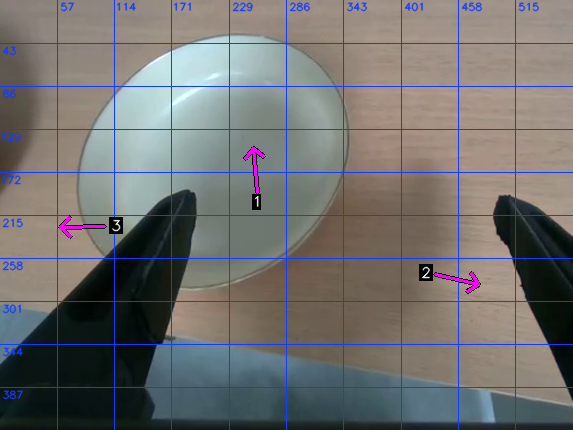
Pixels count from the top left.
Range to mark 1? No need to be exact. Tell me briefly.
Close to 20 cm.
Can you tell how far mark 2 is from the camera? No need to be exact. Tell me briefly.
About 15 cm from the camera.
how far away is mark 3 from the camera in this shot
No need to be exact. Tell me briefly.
I'd estimate 22 cm.
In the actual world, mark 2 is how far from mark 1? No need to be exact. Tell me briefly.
The distance is about 12 cm.
